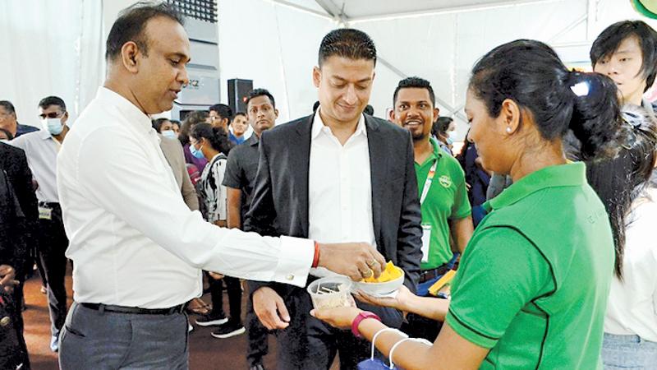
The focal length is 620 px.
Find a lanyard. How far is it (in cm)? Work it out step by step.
Position in the image: (428, 182)
Edges: (420, 205), (437, 158)
Apparent size = √((437 - 420)² + (205 - 158)²) = 50 px
Real size ≈ 20.2 cm
Distance from the camera = focal length × real size / apparent size = 620 × 20.2 / 50 = 250.5 cm
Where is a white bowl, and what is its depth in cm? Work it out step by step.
Position in the image: (379, 286)
Edges: (351, 289), (403, 283)
Apparent size = √((403 - 351)² + (289 - 283)²) = 52 px
Real size ≈ 14.8 cm
Distance from the camera = focal length × real size / apparent size = 620 × 14.8 / 52 = 176.5 cm
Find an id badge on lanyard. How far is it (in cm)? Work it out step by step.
Position in the image: (421, 201)
Edges: (424, 261), (436, 159)
Apparent size = √((436 - 424)² + (261 - 159)²) = 103 px
Real size ≈ 40.3 cm
Distance from the camera = focal length × real size / apparent size = 620 × 40.3 / 103 = 242.6 cm
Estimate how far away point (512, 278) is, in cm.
127.1
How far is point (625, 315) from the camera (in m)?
1.690
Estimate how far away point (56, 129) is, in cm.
357.2
